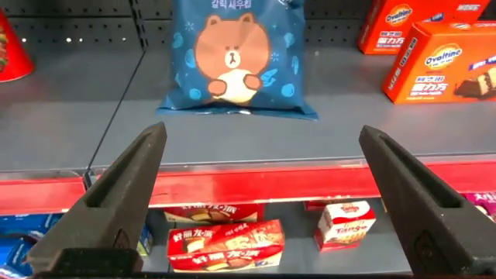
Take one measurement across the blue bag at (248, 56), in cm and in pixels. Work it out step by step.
Actual span ≈ 14.9 cm
Edge pixels: (172, 54), (302, 59)
Span in the image = √((302 - 172)² + (59 - 54)²) = 130 px
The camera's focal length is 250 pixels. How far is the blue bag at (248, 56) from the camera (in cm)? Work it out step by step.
Depth = focal length × actual span / span in the image = 250 × 14.9 / 130 = 28.7 cm
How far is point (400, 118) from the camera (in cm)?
31.6
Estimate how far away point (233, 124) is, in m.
0.301
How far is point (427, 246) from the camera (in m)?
0.077
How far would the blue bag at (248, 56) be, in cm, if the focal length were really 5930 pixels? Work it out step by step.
Depth = focal length × actual span / span in the image = 5930 × 14.9 / 130 = 679.7 cm
